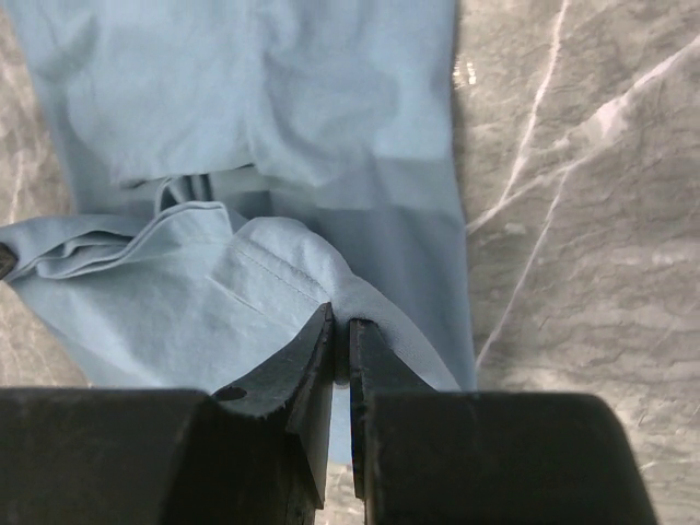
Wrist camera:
In this image, the depth of the spot at (261, 174) is roughly 21.4 centimetres.
Between the spot at (558, 182) and the spot at (329, 226), the greater distance from the camera belongs to the spot at (329, 226).
The spot at (130, 335) sits 23.2 centimetres from the camera.
As the crow flies, the spot at (130, 335) to the spot at (261, 174) is 11.4 centimetres.
From the camera's viewpoint, the farther of the spot at (657, 159) and the spot at (69, 383) is the spot at (69, 383).
From the spot at (657, 159) to the spot at (558, 182) it is 3.5 centimetres.
The camera sees the spot at (399, 24) at a depth of 17.6 centimetres.
